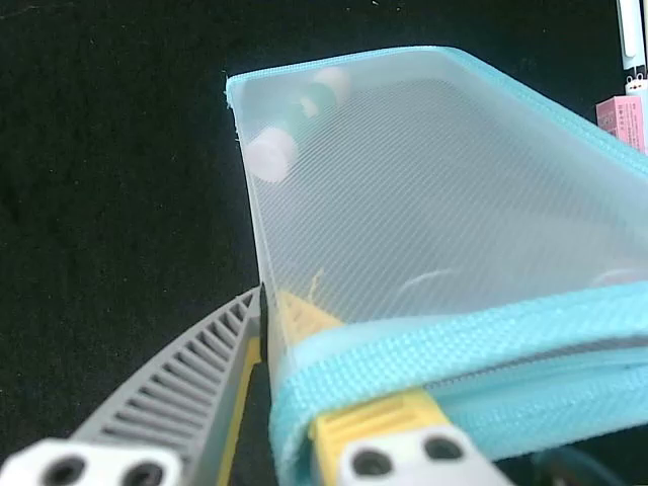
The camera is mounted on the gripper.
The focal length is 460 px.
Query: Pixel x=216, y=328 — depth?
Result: 113 mm
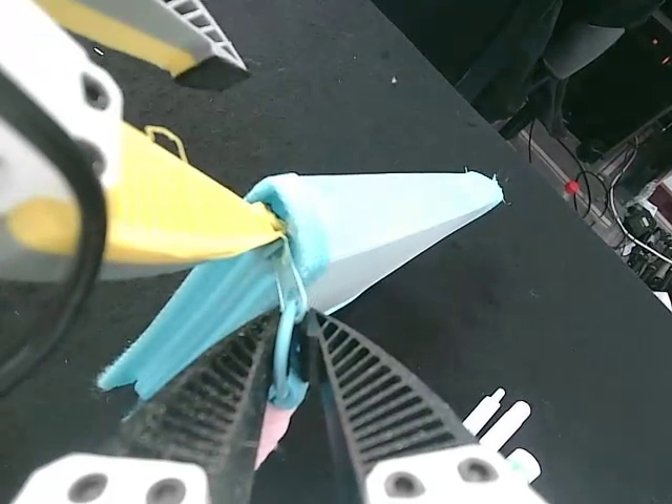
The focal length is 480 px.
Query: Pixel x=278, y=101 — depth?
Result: 384 mm
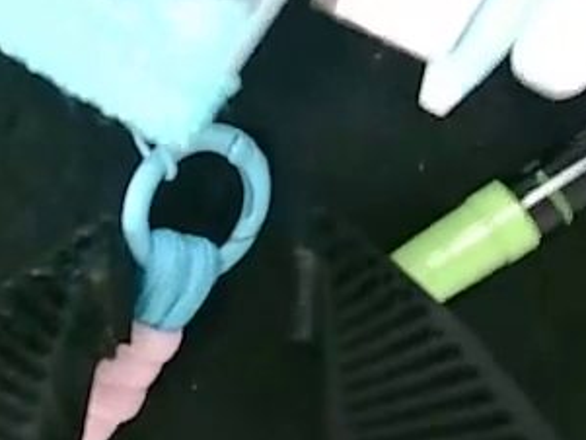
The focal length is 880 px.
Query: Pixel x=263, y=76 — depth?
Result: 126 mm
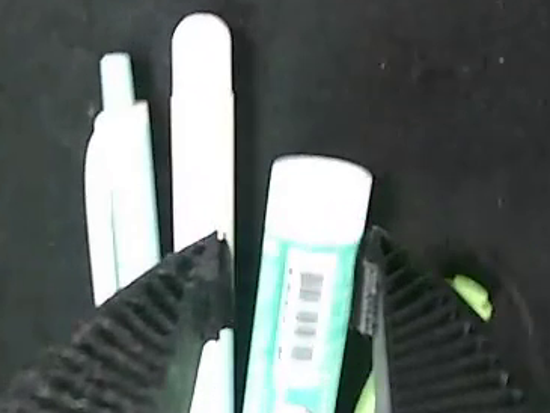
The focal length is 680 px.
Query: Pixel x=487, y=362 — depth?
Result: 98 mm
